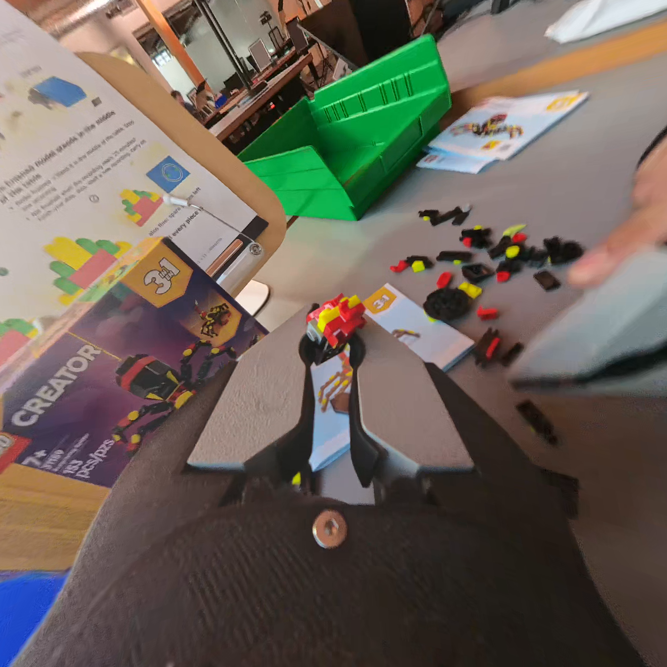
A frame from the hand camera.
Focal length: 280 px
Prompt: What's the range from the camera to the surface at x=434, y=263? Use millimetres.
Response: The range from the camera to the surface at x=434, y=263 is 249 mm.

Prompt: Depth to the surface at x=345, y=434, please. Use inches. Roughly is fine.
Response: The surface at x=345, y=434 has a depth from the camera of 7 in.

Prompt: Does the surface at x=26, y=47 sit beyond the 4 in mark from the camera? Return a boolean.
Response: True

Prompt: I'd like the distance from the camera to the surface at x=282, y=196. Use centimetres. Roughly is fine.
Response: From the viewpoint of this photo, the surface at x=282, y=196 is 43 cm away.

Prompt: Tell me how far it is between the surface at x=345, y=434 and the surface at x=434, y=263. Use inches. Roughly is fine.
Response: Measured point to point, the surface at x=345, y=434 and the surface at x=434, y=263 are 7 in apart.

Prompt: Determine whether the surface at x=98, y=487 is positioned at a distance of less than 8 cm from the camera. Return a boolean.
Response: False

